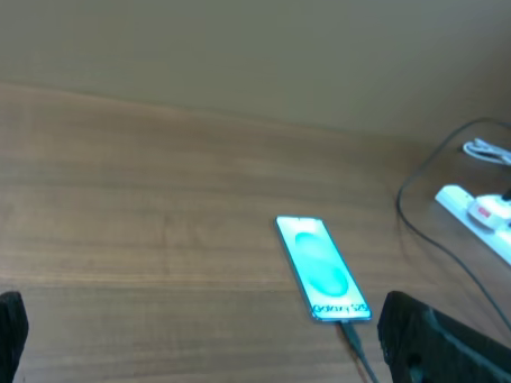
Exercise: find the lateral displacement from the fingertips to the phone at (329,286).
right: 135 millimetres
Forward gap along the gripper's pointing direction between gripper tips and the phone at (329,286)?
~237 millimetres
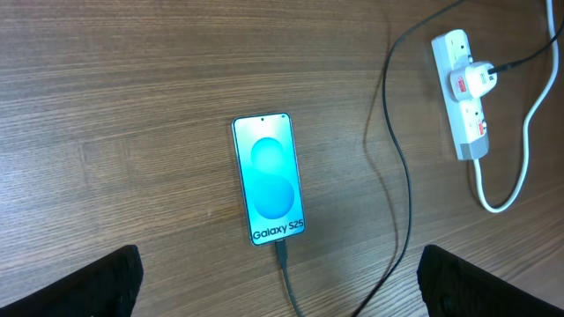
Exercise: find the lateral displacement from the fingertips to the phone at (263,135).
left: 22 millimetres
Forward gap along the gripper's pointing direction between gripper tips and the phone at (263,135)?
~233 millimetres
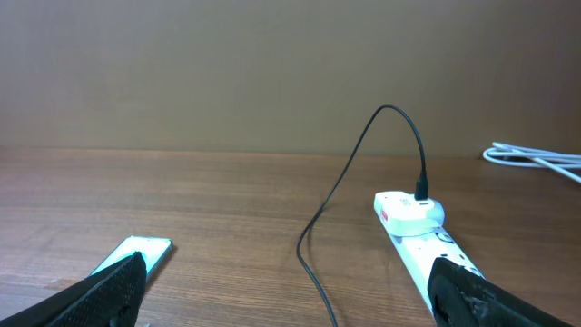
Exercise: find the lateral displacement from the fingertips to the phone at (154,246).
left: 169 millimetres
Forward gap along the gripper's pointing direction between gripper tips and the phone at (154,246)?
~218 millimetres
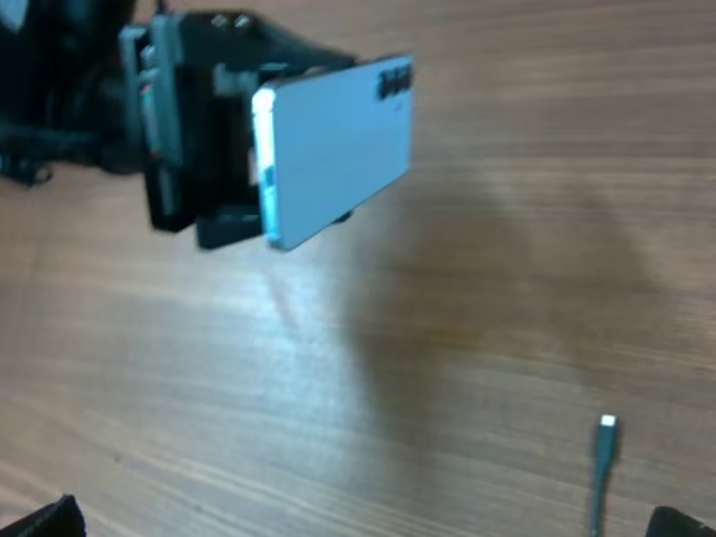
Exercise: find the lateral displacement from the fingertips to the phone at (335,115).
left: 14 millimetres
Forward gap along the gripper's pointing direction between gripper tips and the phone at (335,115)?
~209 millimetres
